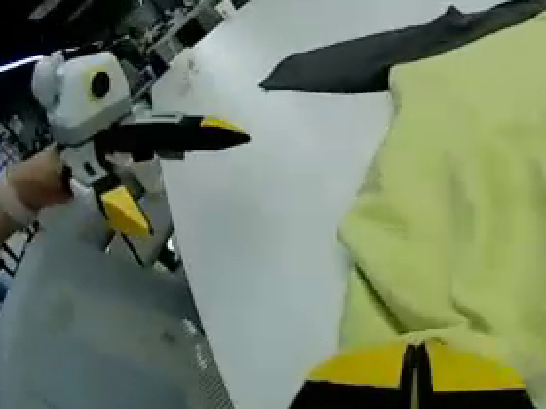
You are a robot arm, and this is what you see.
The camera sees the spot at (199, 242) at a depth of 17.2 inches.
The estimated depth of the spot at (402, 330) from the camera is 7.5 inches.
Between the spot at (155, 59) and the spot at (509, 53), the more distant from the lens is the spot at (155, 59).
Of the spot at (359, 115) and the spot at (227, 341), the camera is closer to the spot at (227, 341).
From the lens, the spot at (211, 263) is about 15.5 inches away.
